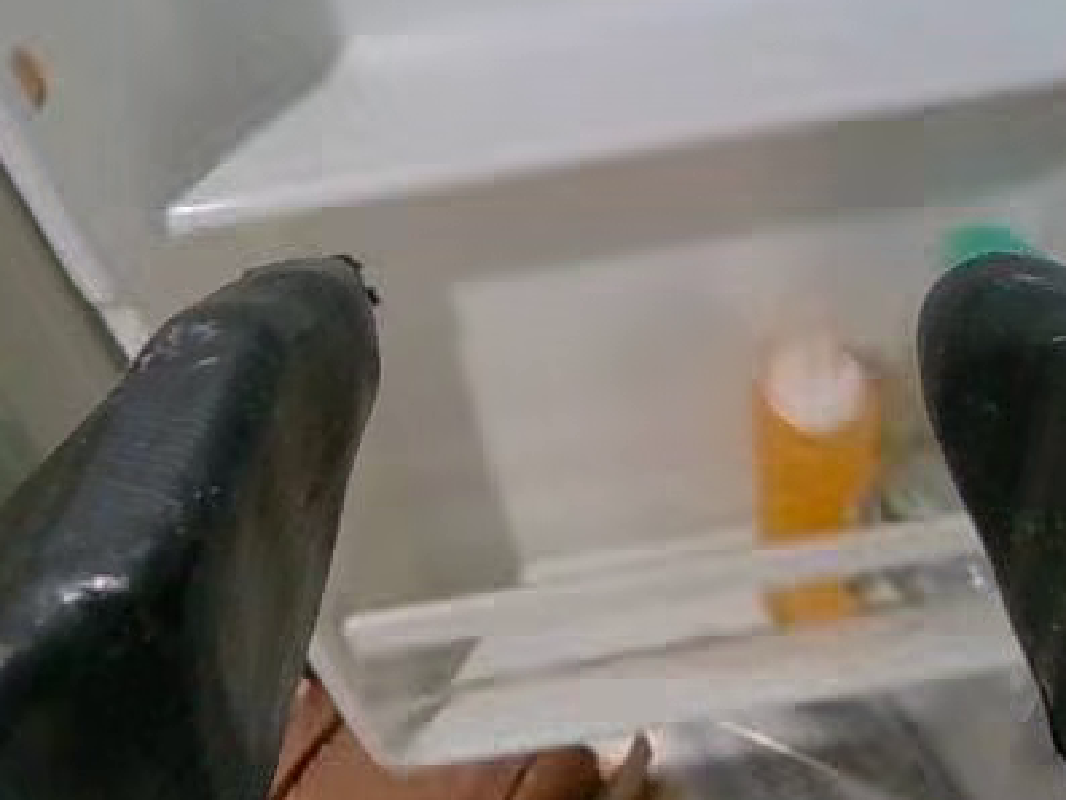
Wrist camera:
A grasp on the white cap requires a jaw opening of about 44 mm.
The white cap has a depth from the camera of 455 mm.
